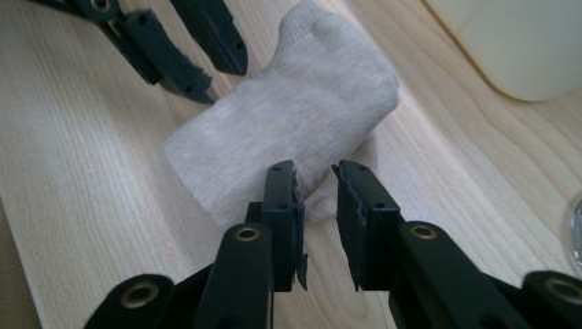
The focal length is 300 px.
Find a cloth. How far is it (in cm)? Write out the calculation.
Pixel: (299, 113)
Opposite edges: (212, 215), (374, 48)
Size in pixels = √((374 − 212)² + (215 − 48)²) = 233 px
Actual size ≈ 7.0 cm
Depth = focal length × actual size ÷ size in pixels = 300 × 7.0 ÷ 233 = 9.0 cm
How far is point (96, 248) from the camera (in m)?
0.13
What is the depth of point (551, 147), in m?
0.16
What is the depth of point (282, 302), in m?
0.13
